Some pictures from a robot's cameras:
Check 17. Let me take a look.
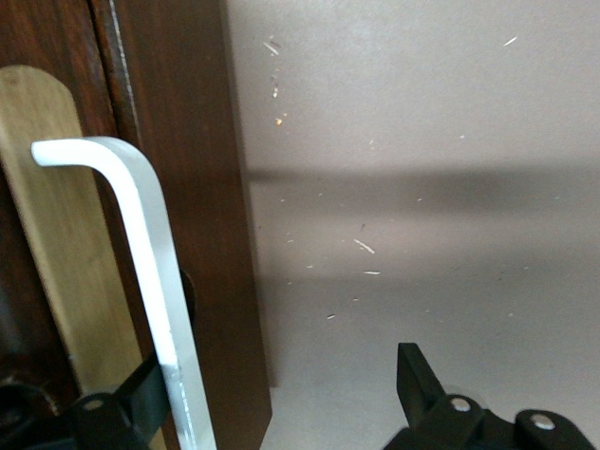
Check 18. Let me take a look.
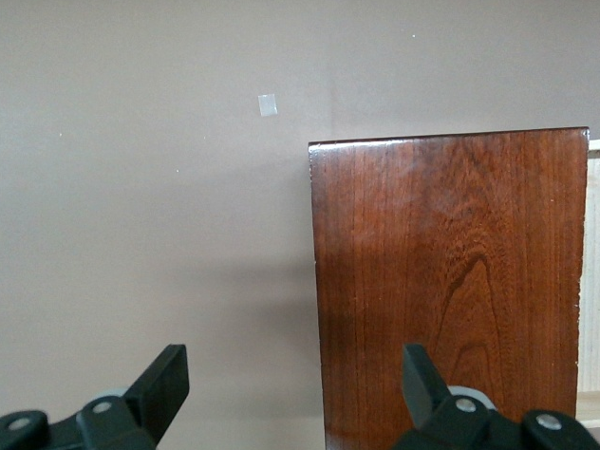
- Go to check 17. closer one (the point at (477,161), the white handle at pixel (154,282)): the white handle at pixel (154,282)
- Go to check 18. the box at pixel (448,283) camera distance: 352 mm
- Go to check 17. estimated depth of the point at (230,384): 231 mm
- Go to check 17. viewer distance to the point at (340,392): 305 mm
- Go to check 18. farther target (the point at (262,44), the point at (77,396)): the point at (77,396)
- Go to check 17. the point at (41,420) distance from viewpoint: 101 mm
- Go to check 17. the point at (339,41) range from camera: 221 mm
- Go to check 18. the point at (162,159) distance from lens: 554 mm
